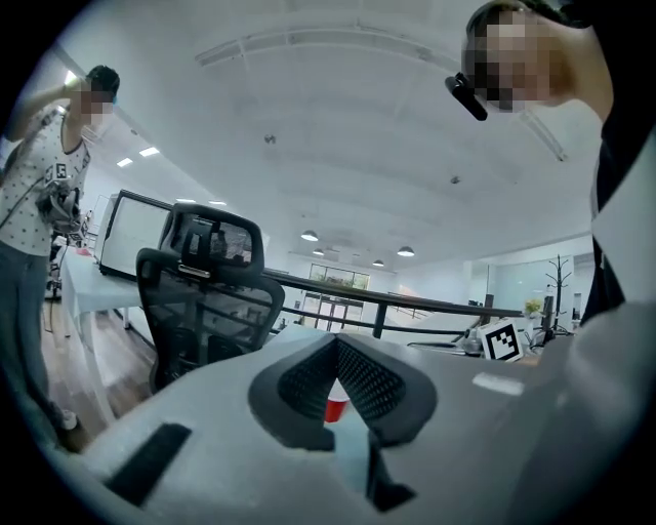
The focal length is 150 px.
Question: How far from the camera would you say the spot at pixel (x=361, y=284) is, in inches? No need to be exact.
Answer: I'd estimate 247 in.

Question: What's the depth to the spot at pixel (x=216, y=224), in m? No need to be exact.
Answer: Close to 0.35 m.

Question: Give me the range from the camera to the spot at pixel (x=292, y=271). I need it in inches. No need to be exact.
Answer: I'd estimate 243 in.

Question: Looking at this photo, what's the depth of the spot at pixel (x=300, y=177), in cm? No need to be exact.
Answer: Around 391 cm.

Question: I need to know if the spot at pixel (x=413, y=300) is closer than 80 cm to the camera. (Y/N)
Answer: N

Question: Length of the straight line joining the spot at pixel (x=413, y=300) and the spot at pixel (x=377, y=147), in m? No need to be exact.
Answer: Best guess: 2.91 m.

